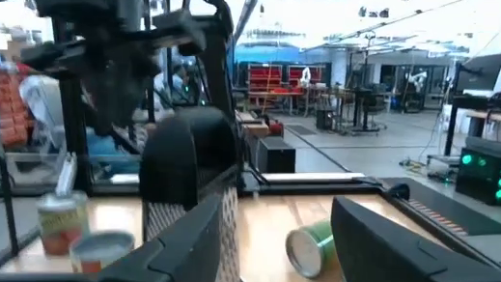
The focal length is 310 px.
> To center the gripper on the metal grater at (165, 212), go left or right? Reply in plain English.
To line up with the metal grater at (165, 212), the gripper must shift left.
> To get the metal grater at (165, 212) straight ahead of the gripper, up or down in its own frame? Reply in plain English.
To aim directly at the metal grater at (165, 212), the end effector must shift, in its own frame, down.
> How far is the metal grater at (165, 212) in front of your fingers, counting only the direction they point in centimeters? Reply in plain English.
In the gripper's forward direction, the gap from the tips to the metal grater at (165, 212) measures 13.4 cm.
